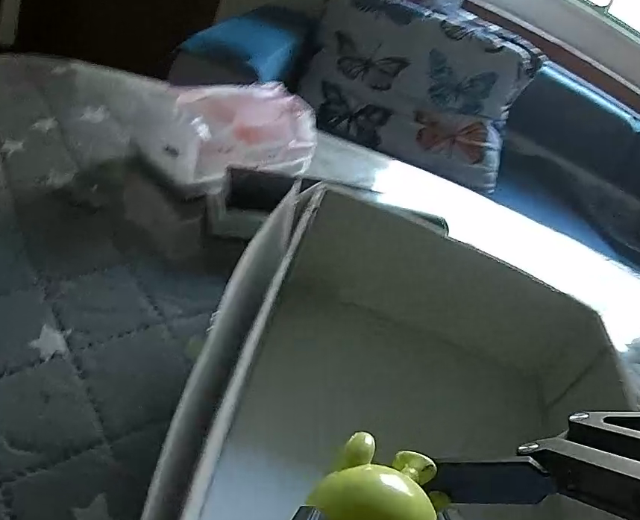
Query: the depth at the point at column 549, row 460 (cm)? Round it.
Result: 17 cm
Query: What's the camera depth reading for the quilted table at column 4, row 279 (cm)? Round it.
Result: 25 cm
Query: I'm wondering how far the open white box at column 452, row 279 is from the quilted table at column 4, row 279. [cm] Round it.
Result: 24 cm
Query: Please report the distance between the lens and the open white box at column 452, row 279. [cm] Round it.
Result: 30 cm
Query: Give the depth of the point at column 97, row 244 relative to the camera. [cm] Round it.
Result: 29 cm
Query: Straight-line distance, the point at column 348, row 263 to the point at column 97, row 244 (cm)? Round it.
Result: 14 cm
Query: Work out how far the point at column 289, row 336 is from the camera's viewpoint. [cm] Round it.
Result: 27 cm
